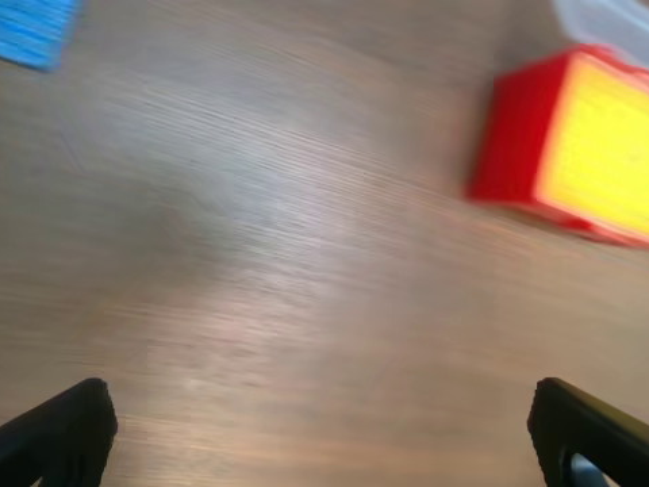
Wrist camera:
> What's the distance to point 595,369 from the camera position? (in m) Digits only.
0.354
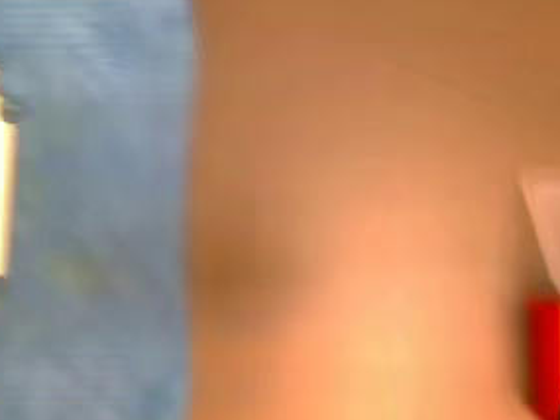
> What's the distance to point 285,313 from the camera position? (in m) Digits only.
0.442
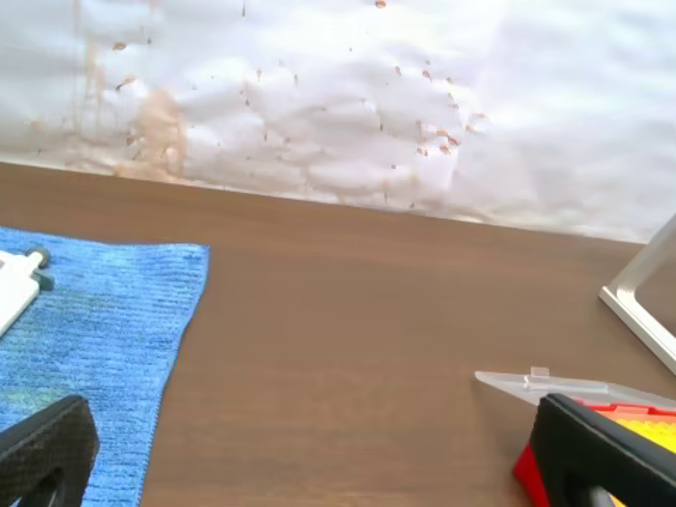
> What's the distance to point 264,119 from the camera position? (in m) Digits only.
0.563
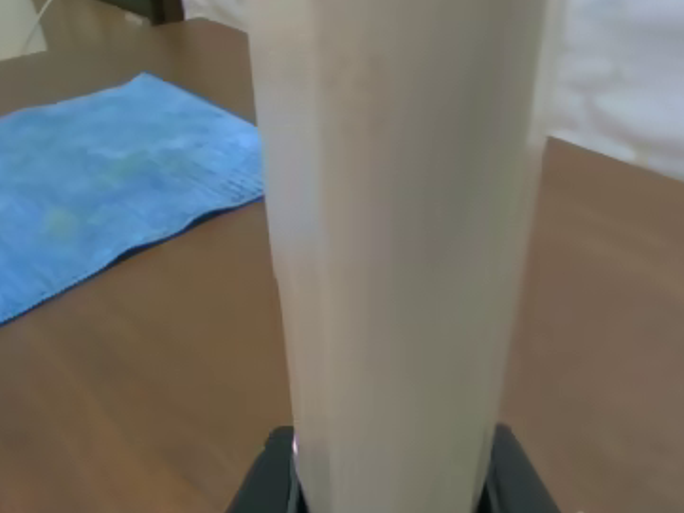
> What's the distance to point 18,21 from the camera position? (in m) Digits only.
1.416
